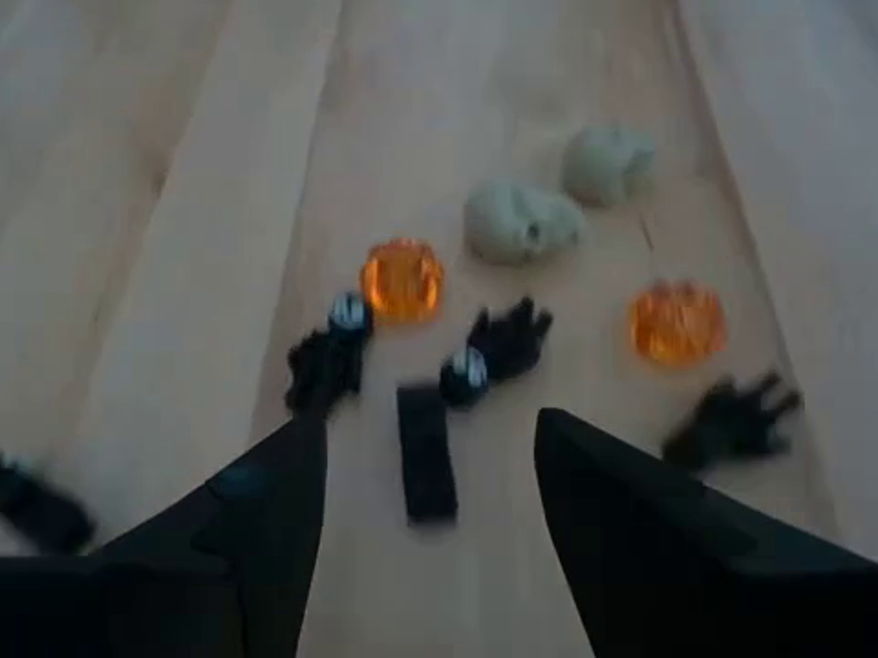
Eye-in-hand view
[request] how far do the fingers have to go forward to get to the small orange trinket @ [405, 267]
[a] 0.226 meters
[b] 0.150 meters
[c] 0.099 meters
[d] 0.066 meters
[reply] [d]
